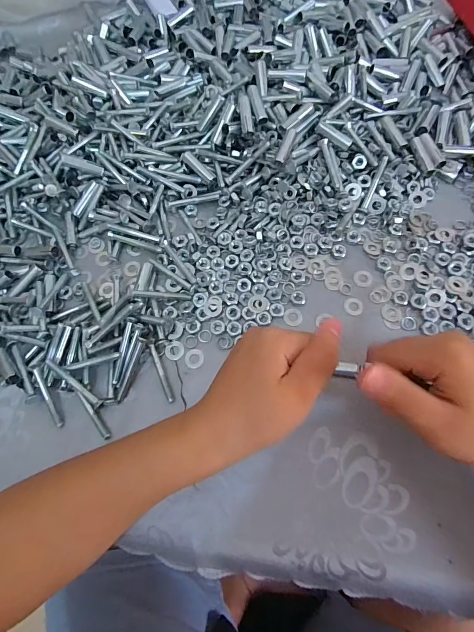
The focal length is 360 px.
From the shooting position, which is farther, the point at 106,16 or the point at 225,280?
the point at 106,16

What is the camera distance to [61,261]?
0.347m

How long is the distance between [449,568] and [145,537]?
0.210 metres

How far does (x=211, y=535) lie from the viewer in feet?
0.860

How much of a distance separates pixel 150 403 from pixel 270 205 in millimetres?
214

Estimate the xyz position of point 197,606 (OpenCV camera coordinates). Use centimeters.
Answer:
(-4.4, 32.4, 40.8)

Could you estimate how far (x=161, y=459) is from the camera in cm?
21.5

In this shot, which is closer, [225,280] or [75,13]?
[225,280]

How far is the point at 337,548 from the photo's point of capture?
0.253m

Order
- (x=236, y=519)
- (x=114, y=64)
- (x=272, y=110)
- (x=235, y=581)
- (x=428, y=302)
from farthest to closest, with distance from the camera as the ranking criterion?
(x=235, y=581)
(x=114, y=64)
(x=272, y=110)
(x=428, y=302)
(x=236, y=519)

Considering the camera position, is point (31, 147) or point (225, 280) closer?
point (225, 280)

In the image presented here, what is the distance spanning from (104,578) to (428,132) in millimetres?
571

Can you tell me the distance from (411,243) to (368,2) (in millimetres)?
346

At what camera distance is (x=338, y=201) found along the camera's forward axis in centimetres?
33.6

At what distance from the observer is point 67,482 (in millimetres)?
230

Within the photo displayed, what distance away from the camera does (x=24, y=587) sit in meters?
0.218

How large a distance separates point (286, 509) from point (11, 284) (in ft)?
1.014

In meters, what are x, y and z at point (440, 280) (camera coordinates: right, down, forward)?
(0.177, -0.031, 0.310)

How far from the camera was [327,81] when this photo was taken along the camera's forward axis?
0.364 meters

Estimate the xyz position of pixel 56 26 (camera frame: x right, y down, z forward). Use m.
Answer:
(-0.256, -0.411, 0.489)

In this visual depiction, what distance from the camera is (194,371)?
0.303 meters

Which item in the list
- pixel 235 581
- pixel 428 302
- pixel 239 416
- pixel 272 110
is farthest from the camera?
pixel 235 581

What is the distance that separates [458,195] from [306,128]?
6.46 inches
